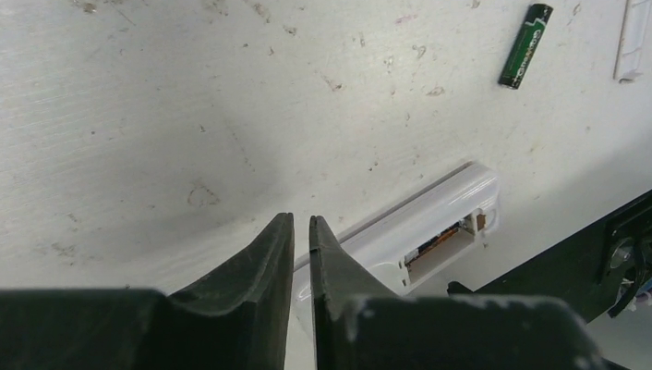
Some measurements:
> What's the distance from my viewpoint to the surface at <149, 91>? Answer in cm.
Maybe 13.8 centimeters.
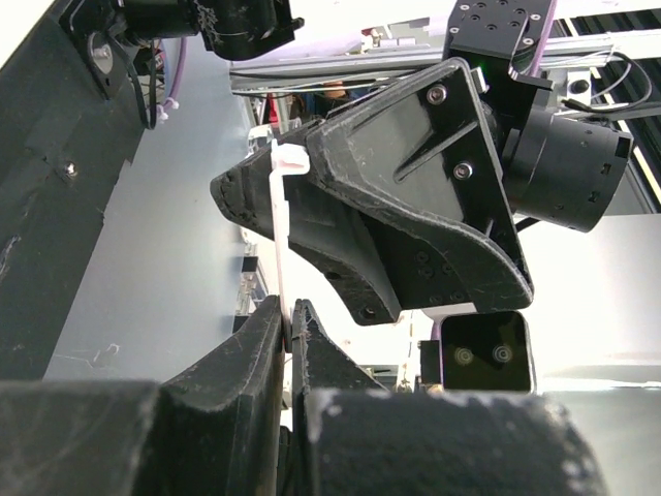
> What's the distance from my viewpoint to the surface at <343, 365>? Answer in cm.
Maybe 8.6 centimeters.
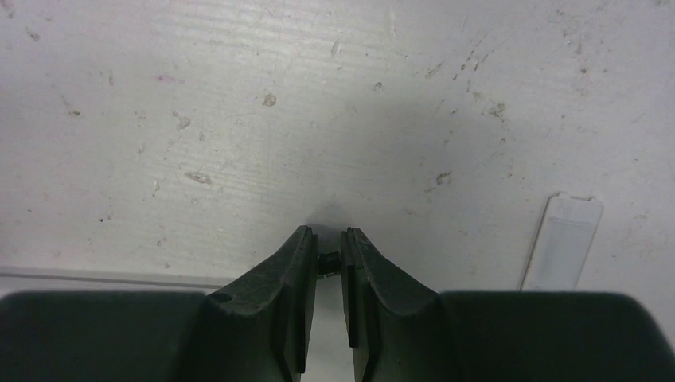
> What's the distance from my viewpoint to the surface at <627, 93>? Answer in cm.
Maybe 13.3 centimeters.
